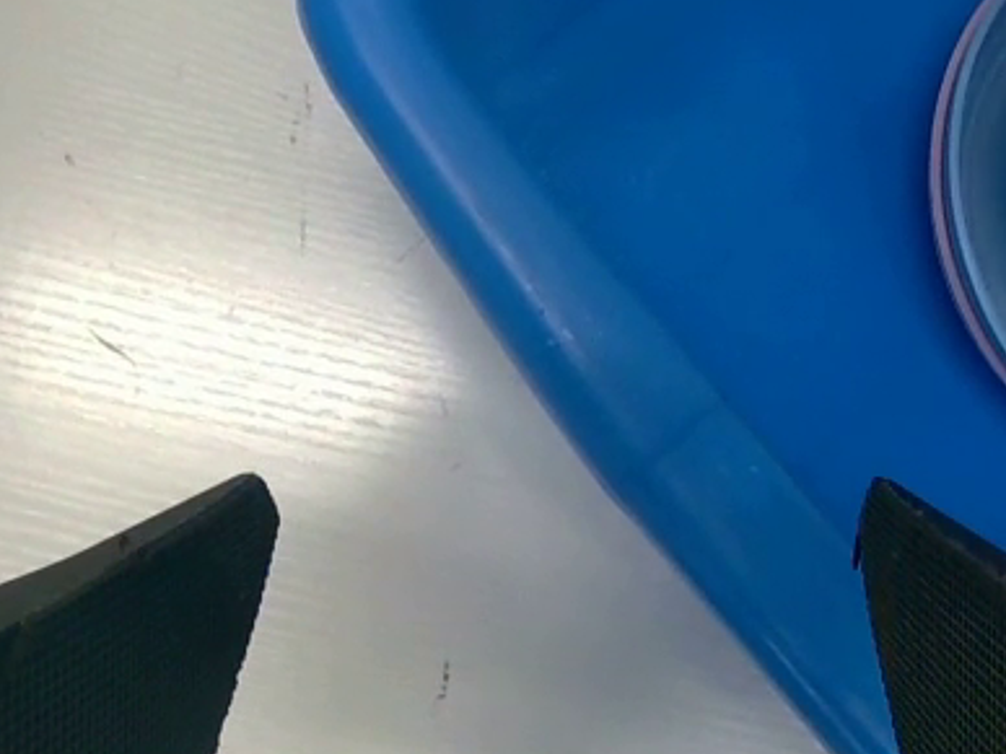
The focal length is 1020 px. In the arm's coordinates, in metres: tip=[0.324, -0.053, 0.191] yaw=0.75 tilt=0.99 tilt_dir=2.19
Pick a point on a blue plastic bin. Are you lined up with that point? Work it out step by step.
Blue plastic bin: at (639, 3)
Spot straight below the gripper: (475, 488)
Error right in the picture ≈ 0.050 m
Error up in the picture ≈ 0.159 m
Picture right, in the arm's axes = (cos(yaw), sin(yaw)) = (cos(0.75), sin(0.75)) = (0.732, 0.682)
Picture up, in the arm's axes = (-sin(yaw), cos(yaw)) = (-0.682, 0.732)
Move = error right * picture right + error up * picture up = 0.050 * (0.732, 0.682) + 0.159 * (-0.682, 0.732) = (-0.072, 0.150) m
Goal = tip + move = (0.324, -0.053) + (-0.072, 0.150) = (0.252, 0.097) m
Length of the move = sqrt((-0.072)^2 + 0.150^2) = 0.166 m
Lined up (within 0.02 m)? 0.166 >= 0.02, so no
